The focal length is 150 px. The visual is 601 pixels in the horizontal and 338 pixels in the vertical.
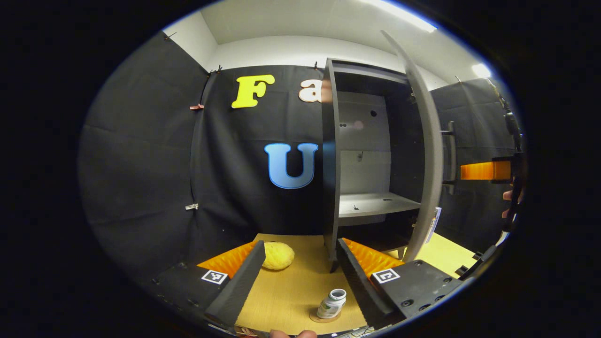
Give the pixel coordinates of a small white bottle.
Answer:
(331, 303)

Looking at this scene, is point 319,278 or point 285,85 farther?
point 285,85

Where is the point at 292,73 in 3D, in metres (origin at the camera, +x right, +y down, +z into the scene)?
(-0.054, -0.811, 0.885)

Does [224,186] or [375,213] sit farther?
[224,186]

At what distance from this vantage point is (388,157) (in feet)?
2.35

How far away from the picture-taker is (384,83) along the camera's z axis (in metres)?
0.49

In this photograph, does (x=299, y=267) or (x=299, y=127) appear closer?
(x=299, y=267)

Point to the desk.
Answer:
[291, 290]

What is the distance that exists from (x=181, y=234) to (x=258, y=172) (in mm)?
669

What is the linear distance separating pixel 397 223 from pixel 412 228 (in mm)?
128

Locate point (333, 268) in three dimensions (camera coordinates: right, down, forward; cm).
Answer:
(14.2, 47.0, 49.9)

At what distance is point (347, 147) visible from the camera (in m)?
0.72

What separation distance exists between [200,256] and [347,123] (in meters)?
1.33

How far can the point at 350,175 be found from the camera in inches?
28.86

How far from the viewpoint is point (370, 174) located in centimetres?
72.8

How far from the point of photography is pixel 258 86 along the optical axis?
85.8 cm

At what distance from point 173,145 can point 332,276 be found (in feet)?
3.56

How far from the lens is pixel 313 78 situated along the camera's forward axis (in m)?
0.91

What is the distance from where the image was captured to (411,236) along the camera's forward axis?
45.6cm
